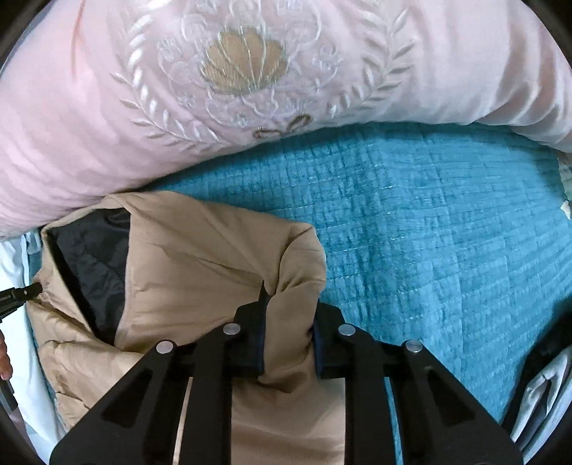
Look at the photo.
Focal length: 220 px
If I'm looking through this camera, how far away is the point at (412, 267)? About 12.7 cm from the camera.
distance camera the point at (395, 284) Roughly 12.7 cm.
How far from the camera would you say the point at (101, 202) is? Depth: 13.1 cm.
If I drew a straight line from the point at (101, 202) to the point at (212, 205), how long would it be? They're about 11.0 cm apart.
